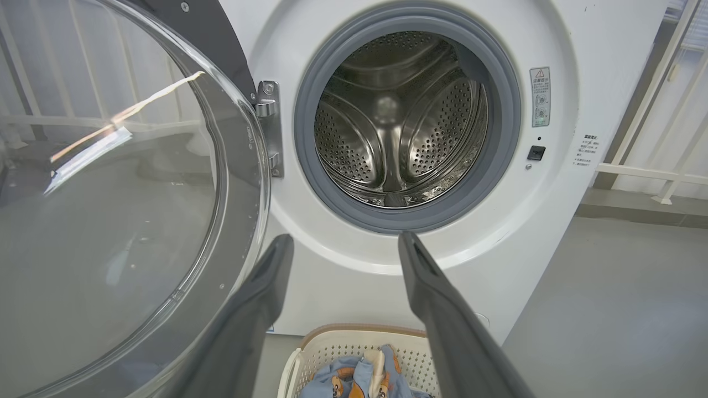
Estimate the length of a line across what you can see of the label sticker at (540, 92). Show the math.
Real span ≈ 7.7 cm
Endpoints: (539, 68), (542, 126)
Apparent span = √((542 - 539)² + (126 - 68)²) = 58 px
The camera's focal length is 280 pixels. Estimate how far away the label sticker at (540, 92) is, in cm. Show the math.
Depth = focal length × real span / apparent span = 280 × 7.7 / 58 = 37.2 cm
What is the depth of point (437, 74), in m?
0.624
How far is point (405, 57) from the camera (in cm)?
57.3
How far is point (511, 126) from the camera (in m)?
0.374
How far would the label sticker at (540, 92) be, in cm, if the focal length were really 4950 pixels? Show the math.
Depth = focal length × real span / apparent span = 4950 × 7.7 / 58 = 657.2 cm
